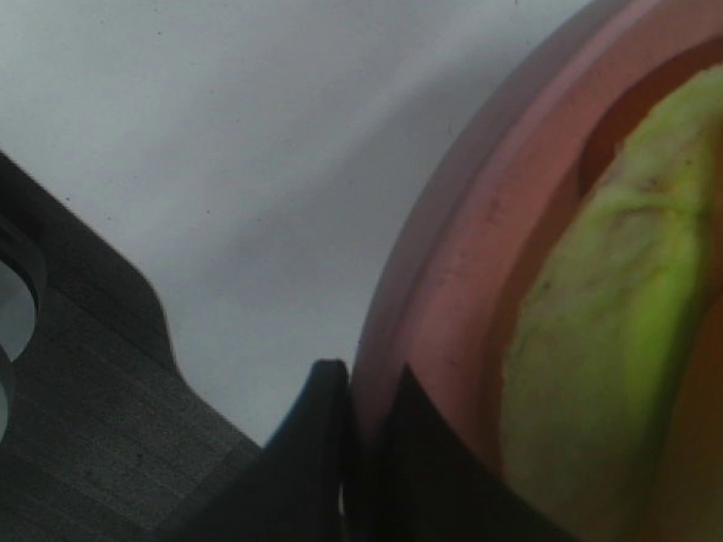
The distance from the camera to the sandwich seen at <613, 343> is thirteen centimetres.
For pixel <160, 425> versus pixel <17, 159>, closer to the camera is pixel <17, 159>.
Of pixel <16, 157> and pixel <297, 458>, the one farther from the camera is pixel <16, 157>.
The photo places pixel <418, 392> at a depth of ten centimetres.
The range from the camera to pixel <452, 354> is thirteen centimetres.
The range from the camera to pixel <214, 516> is seven centimetres.
